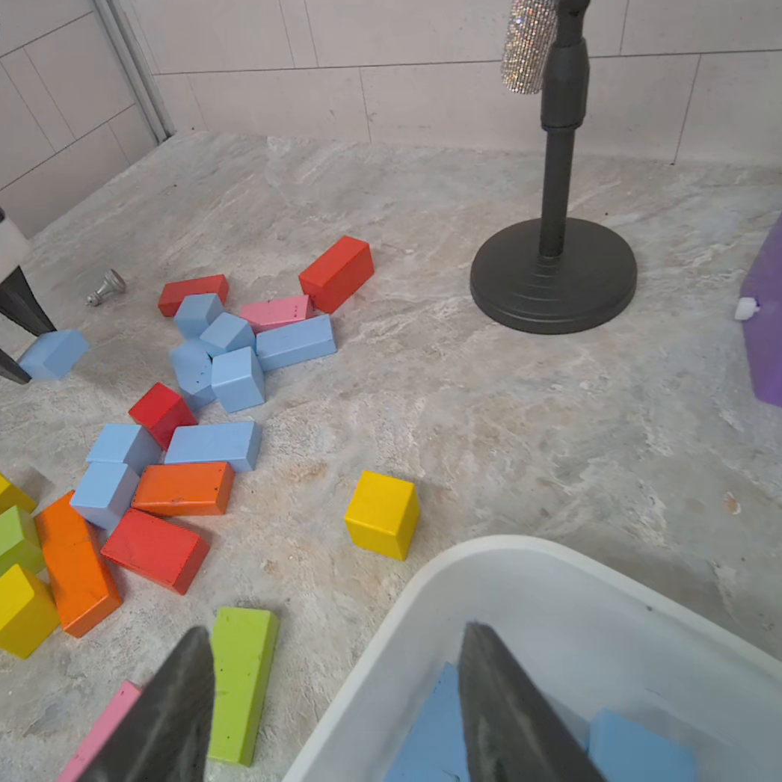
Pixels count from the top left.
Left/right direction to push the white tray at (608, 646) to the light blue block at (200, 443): left.
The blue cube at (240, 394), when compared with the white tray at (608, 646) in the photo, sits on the left.
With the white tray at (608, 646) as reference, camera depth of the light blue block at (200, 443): farther.
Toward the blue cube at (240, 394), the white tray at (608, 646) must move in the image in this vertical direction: up.
